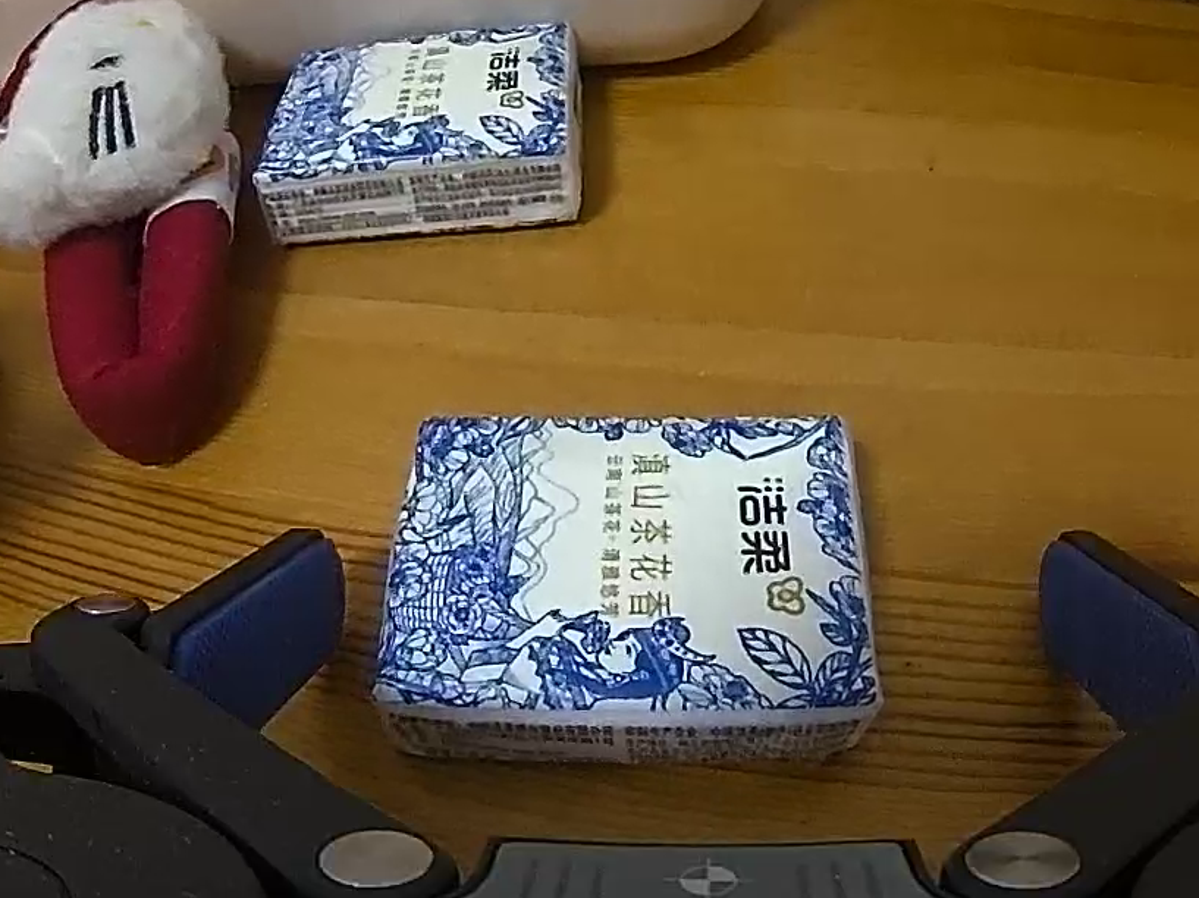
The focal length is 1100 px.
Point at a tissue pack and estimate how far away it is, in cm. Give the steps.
Location: (627, 590)
Endpoints: (383, 589), (870, 589)
Size in the image = 870 - 383 = 487 px
Real size: about 6.3 cm
Depth = focal length * real size / size in the image = 1100 * 6.3 / 487 = 14.2 cm
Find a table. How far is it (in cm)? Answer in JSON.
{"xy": [1154, 254], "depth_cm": 20.9}
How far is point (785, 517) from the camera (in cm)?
14.4
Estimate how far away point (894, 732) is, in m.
0.14
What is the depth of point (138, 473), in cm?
17.0
